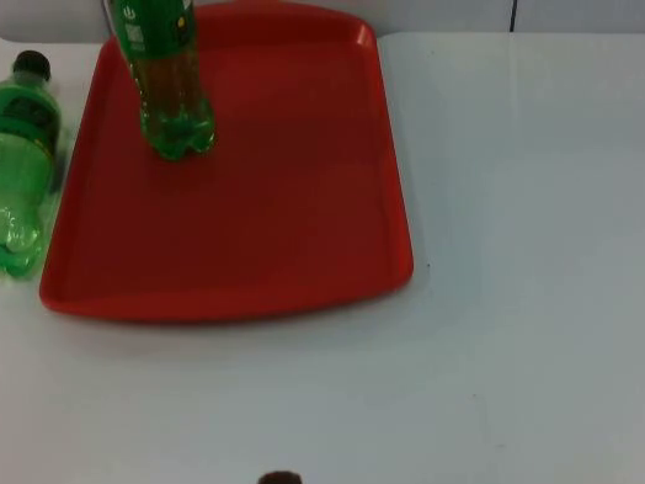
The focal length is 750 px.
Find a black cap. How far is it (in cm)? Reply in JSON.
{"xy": [32, 62], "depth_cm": 64.5}
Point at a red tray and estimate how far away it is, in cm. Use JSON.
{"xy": [283, 222], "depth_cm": 55.8}
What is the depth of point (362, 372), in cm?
47.1
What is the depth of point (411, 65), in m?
0.69
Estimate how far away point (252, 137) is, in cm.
62.6
